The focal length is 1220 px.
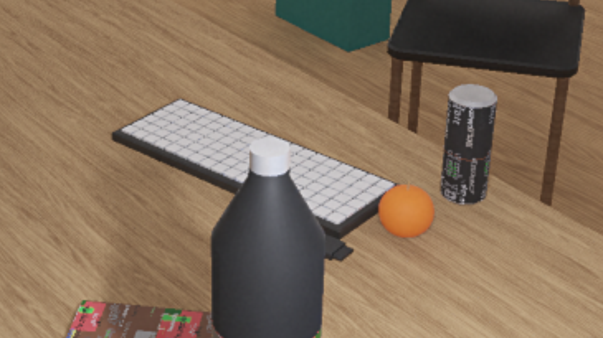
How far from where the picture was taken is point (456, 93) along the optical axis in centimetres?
139.0

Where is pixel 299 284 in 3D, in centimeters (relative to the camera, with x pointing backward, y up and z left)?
(-92.0, -8.6, 0.2)

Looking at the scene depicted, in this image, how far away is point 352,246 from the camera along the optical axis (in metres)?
1.356

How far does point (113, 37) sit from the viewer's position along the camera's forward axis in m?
1.835

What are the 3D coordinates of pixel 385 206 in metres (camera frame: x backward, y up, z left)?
(-1.353, -0.041, -0.091)

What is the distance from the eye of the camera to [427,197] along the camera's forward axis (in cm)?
135.8

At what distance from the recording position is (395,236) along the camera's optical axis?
1.376 metres

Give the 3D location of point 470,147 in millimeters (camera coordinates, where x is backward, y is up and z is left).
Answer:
(-1396, 24, -187)

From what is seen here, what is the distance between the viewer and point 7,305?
4.058 feet

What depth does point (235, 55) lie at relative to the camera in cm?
178.7

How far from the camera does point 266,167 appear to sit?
894 millimetres

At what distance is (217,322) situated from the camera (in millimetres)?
956

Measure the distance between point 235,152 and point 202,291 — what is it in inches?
10.67
